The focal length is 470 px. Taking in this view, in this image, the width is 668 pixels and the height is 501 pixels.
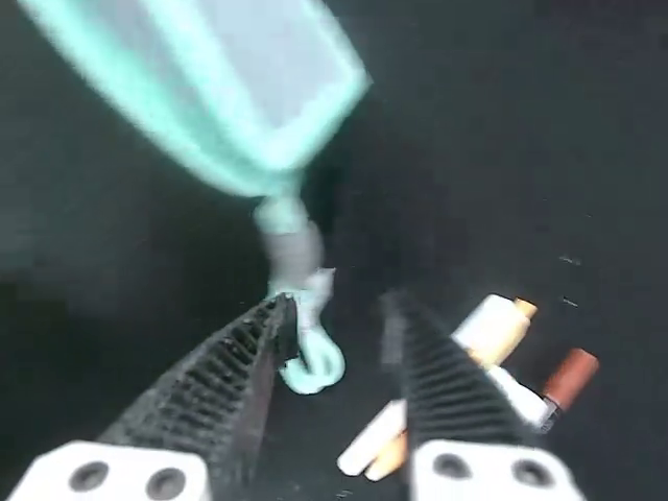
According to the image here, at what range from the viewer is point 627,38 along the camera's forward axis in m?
0.368

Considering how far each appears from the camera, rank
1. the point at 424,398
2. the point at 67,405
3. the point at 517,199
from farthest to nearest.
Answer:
the point at 517,199
the point at 67,405
the point at 424,398

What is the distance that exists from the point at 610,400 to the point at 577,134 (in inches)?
7.16

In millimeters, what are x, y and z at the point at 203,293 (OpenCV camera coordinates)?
(-71, 29, 270)

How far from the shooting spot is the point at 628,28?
371 mm

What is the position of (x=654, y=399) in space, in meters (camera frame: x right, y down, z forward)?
(0.212, 0.101, 0.307)

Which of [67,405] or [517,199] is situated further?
[517,199]

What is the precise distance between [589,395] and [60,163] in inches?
13.69

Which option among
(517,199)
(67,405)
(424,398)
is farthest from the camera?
(517,199)

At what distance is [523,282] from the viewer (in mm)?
308

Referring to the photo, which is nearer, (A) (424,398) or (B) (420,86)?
(A) (424,398)

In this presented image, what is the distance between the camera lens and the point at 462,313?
0.296 meters

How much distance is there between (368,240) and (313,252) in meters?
0.036

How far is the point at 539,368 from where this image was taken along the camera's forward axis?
29.7 cm

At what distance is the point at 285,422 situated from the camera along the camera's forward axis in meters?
0.264

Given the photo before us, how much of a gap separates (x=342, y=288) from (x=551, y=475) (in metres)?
0.212

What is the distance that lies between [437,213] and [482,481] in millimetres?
245

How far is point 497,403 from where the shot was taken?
9.2cm

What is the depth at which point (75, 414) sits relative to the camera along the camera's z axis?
246mm

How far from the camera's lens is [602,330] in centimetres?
31.1

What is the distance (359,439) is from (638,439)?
0.596 ft

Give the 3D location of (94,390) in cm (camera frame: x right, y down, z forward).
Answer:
(-12.3, 7.8, 25.0)

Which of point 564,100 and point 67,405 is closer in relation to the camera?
point 67,405
